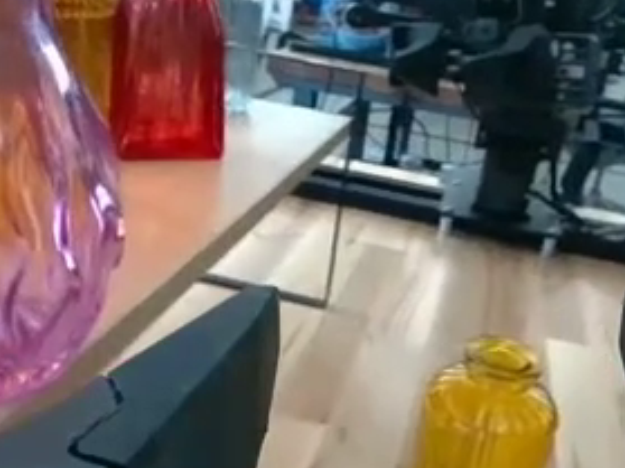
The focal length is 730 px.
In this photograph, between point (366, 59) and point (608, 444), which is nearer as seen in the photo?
point (608, 444)

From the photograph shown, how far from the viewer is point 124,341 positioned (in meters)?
0.214

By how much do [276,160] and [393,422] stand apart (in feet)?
0.555

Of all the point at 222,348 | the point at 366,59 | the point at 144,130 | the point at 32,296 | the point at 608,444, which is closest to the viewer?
the point at 222,348

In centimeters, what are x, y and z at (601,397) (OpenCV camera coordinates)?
(19.7, 11.1, 48.0)

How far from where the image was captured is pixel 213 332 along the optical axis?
3.52 inches

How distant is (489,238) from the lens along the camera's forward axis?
2.455ft

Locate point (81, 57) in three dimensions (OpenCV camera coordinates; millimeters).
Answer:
(-83, -65, 273)

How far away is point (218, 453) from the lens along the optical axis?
0.083m

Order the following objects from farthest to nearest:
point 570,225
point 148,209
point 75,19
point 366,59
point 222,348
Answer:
1. point 366,59
2. point 570,225
3. point 148,209
4. point 75,19
5. point 222,348

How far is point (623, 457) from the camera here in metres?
0.418

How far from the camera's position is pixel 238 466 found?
9.0 centimetres

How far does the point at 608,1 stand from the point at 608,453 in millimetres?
406

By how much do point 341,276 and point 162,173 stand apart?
0.298 meters

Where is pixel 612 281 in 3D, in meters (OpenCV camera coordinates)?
(0.293, 0.046, 0.682)

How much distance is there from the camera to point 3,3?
0.492 ft

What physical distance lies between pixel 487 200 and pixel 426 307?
21.3cm

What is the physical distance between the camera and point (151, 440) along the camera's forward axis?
0.066m

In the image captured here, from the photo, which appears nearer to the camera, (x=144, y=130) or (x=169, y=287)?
(x=169, y=287)

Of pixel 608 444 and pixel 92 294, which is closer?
pixel 92 294

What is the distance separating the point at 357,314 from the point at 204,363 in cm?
47.9

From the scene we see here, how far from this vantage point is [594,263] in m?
0.722
